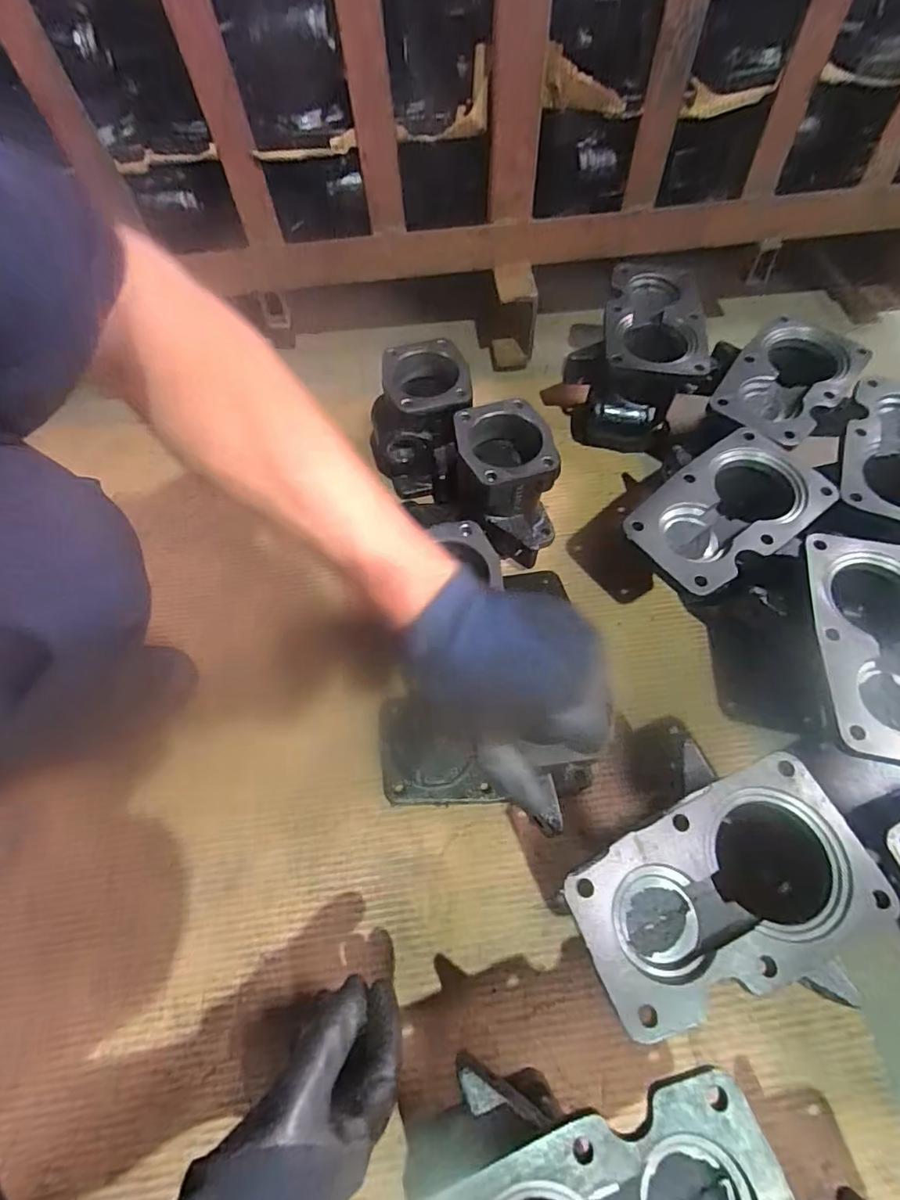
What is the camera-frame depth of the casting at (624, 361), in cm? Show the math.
Opposite edges: (690, 272), (588, 446)
Real size across the line of sight ≈ 24.5 cm
Size in pixels = √((690 - 588)² + (446 - 272)²) = 202 px
Focal length ≈ 530 px
Depth = focal length × real size / size in pixels = 530 × 24.5 / 202 = 64.3 cm
